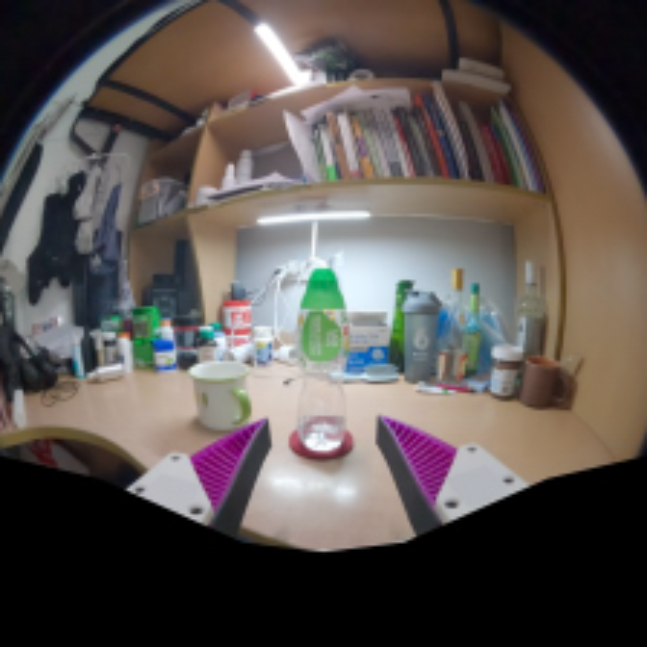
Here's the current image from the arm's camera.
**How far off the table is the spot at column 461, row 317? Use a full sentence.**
The spot at column 461, row 317 is 160 mm above the table.

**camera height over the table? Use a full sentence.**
The lens's height over the table is 207 mm.

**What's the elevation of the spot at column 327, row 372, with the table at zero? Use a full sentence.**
The spot at column 327, row 372 is 116 mm above the table.

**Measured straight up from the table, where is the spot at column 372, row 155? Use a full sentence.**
Relative to the table, the height of the spot at column 372, row 155 is 545 mm.

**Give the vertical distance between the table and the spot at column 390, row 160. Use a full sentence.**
Measured up from the table, the spot at column 390, row 160 is at 530 mm.

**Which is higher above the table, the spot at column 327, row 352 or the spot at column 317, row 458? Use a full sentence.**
Of the spot at column 327, row 352 and the spot at column 317, row 458, the spot at column 327, row 352 is higher.

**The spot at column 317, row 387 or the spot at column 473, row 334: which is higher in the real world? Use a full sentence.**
The one that's higher is the spot at column 473, row 334.

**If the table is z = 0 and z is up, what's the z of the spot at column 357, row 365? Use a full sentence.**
Measured up from the table, the spot at column 357, row 365 is at 27 mm.

